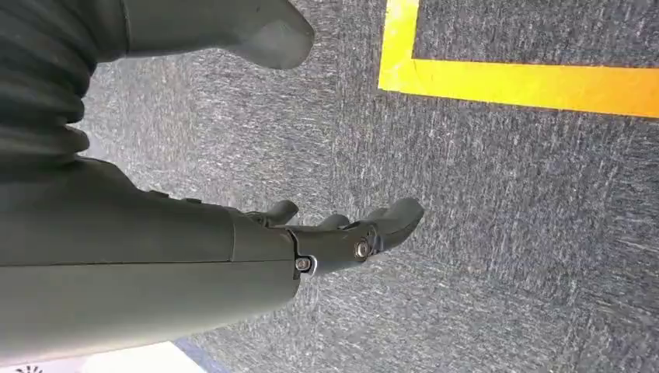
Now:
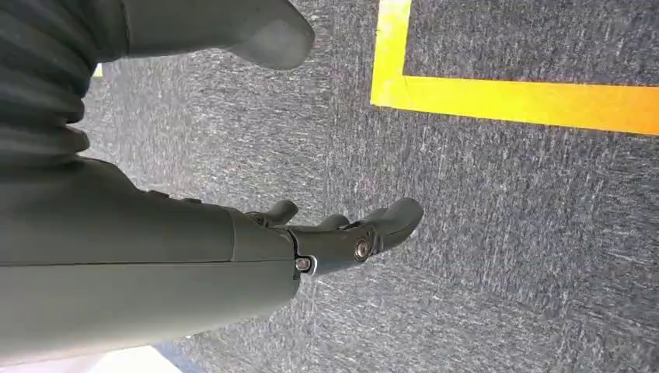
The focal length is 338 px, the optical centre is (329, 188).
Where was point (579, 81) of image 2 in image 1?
[595, 63]
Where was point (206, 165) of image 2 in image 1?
[211, 151]
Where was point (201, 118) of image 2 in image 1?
[206, 103]
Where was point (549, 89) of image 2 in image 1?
[563, 72]
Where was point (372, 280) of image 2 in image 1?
[378, 267]
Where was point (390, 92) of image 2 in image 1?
[398, 76]
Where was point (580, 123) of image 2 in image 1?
[595, 107]
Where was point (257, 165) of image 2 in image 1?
[263, 151]
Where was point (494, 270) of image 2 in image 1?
[502, 257]
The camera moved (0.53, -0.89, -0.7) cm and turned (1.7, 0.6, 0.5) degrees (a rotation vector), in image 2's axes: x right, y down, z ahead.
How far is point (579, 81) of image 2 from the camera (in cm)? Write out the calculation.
Match in image 1: (595, 63)
Lens distortion: small
With the camera's turn undone = (595, 63) rotated by (-1.7, -0.6, -0.5) degrees = (586, 73)
Parallax in y = 73 - 81 = -8 px, too small to triangulate
Depth by eye ≈ 50.4 cm
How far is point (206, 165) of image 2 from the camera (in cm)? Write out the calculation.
Match in image 1: (211, 151)
Lens distortion: small
With the camera's turn undone = (211, 151) rotated by (-1.7, -0.6, -0.5) degrees = (207, 162)
Parallax in y = 162 - 165 = -3 px, too small to triangulate
Depth by eye ≈ 105.5 cm
